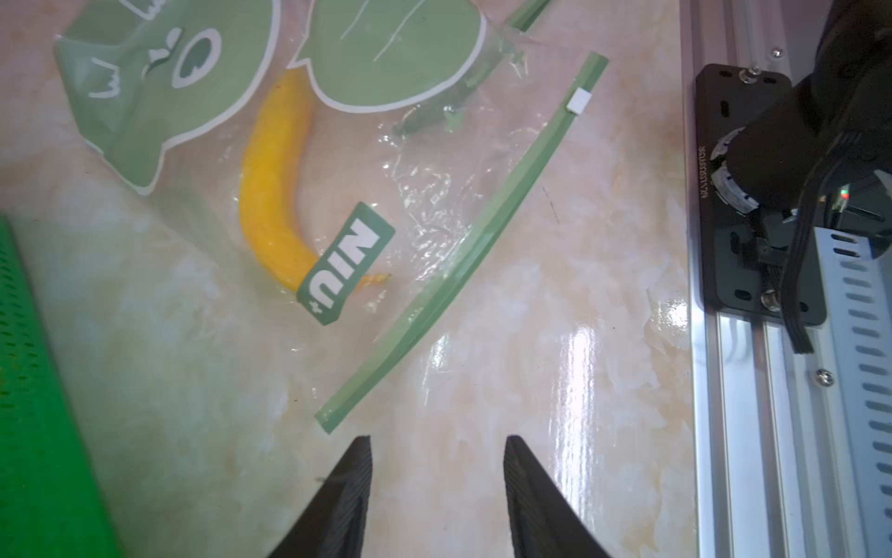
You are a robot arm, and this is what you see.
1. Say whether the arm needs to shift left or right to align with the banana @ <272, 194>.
left
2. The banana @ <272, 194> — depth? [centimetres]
21.1 centimetres
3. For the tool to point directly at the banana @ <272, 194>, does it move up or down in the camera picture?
up
